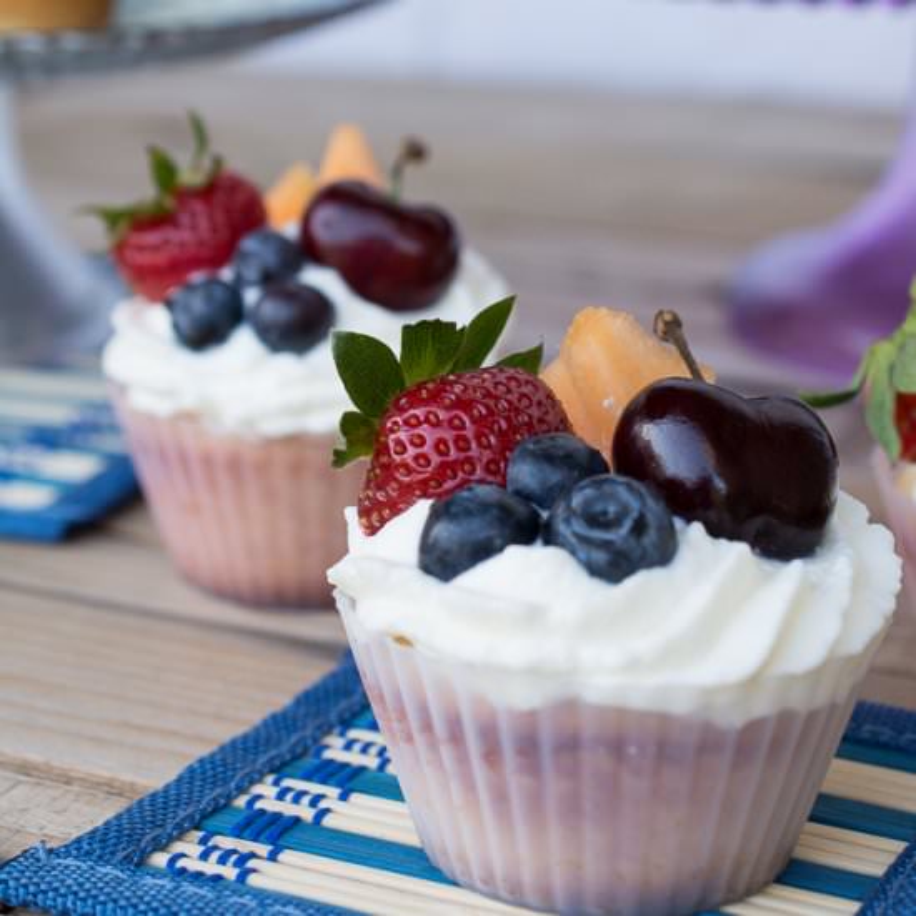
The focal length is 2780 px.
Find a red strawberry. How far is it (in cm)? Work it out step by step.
Position in the image: (437, 410)
Edge pixels: (335, 462), (540, 360)
Size in pixels = √((540 - 335)² + (462 - 360)²) = 229 px
Physical size ≈ 3.1 cm
Distance = focal length · physical size / size in pixels = 2780 · 3.1 / 229 = 37.6 cm
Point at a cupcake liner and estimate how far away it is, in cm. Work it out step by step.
Position in the image: (243, 507)
Edge pixels: (115, 407), (333, 562)
Size in pixels = √((333 - 115)² + (562 - 407)²) = 267 px
Physical size ≈ 4.6 cm
Distance = focal length · physical size / size in pixels = 2780 · 4.6 / 267 = 47.9 cm
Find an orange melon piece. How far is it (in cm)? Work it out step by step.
Position in the image: (608, 370)
Edge pixels: (568, 415), (645, 330)
Size in pixels = √((645 - 568)² + (415 - 330)²) = 115 px
Physical size ≈ 1.6 cm
Distance = focal length · physical size / size in pixels = 2780 · 1.6 / 115 = 38.7 cm
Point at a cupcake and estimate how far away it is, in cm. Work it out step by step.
Position in the image: (265, 350)
Edge pixels: (205, 587), (335, 134)
Size in pixels = √((335 - 205)² + (587 - 134)²) = 471 px
Physical size ≈ 7.9 cm
Distance = focal length · physical size / size in pixels = 2780 · 7.9 / 471 = 46.6 cm
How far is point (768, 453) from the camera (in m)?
0.35
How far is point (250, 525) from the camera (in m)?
0.47
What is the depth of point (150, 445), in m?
0.48
